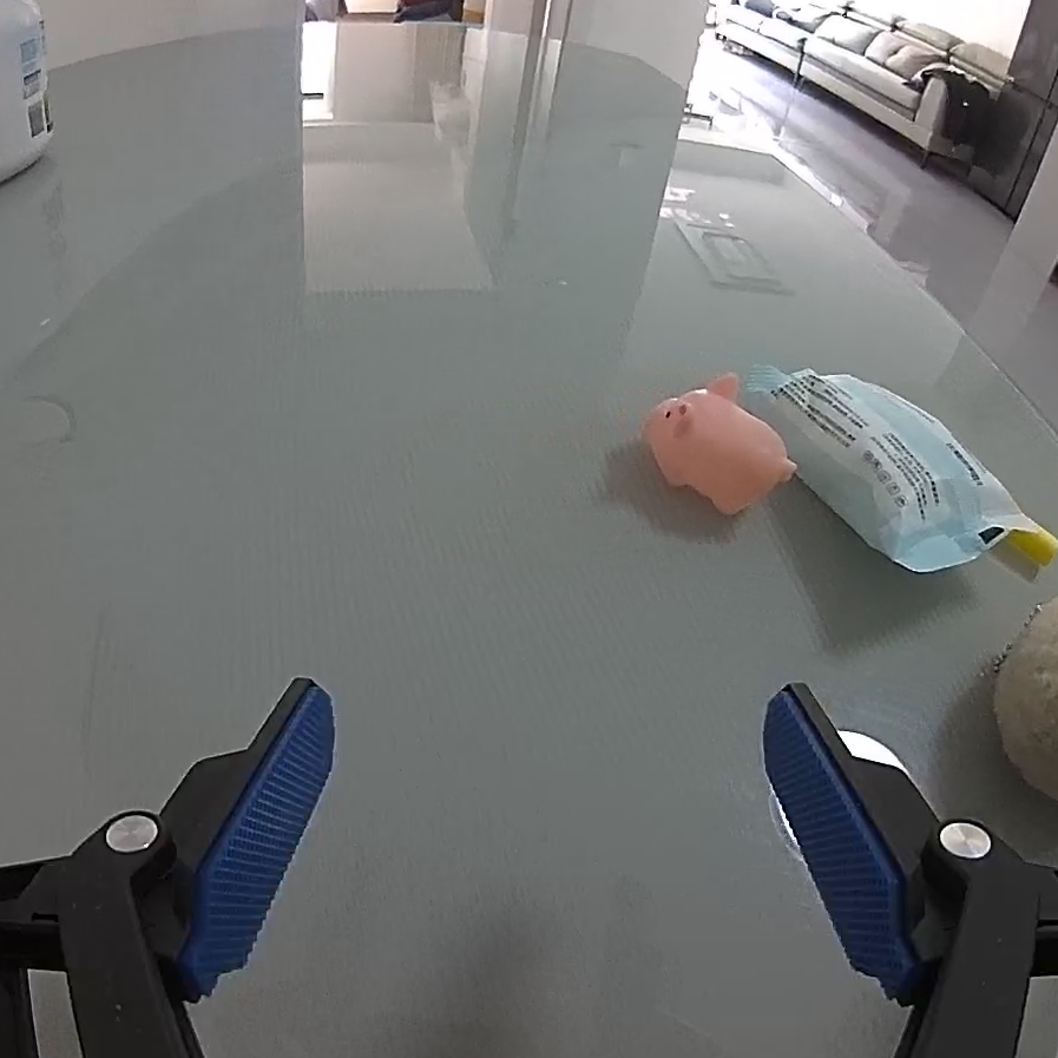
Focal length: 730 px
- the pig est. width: 4 cm
